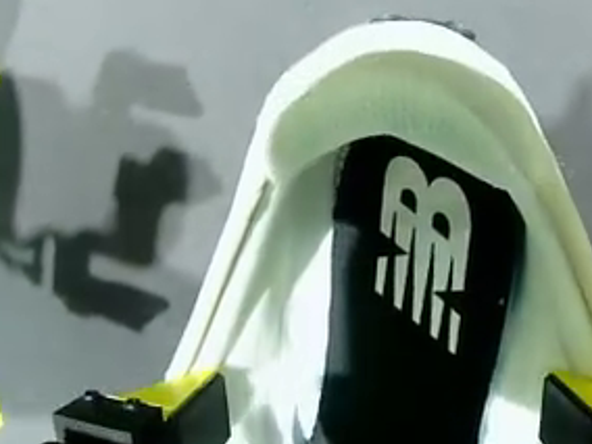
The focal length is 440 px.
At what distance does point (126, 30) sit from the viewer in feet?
0.69

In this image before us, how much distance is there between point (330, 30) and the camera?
0.18 m

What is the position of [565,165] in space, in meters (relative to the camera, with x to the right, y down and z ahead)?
(0.110, -0.024, 0.156)

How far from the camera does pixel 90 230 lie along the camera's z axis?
21.8cm

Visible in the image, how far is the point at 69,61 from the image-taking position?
22.3cm

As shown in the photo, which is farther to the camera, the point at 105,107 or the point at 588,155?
the point at 105,107

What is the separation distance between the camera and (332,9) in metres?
0.18

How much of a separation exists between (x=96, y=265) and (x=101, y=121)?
0.07 m

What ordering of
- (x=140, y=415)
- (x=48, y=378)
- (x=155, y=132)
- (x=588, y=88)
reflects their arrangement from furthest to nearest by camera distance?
(x=48, y=378) > (x=155, y=132) > (x=588, y=88) > (x=140, y=415)

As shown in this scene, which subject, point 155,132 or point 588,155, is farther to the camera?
point 155,132

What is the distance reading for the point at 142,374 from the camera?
0.21 meters

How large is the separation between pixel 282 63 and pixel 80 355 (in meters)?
0.19

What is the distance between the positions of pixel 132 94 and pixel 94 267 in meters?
0.09

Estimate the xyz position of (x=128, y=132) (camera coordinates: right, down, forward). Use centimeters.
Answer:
(-8.7, -4.4, 21.0)

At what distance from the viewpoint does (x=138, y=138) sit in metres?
0.21

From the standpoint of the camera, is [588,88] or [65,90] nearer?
[588,88]

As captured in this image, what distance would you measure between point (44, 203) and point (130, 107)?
79mm

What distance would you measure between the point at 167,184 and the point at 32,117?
4.61 inches

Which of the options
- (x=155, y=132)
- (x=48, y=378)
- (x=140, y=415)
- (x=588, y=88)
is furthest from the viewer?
(x=48, y=378)

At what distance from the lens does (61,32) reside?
22.7 cm

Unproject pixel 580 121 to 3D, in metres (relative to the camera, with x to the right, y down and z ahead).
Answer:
(0.117, -0.043, 0.153)

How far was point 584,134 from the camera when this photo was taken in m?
0.15

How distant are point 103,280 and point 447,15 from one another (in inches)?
8.22
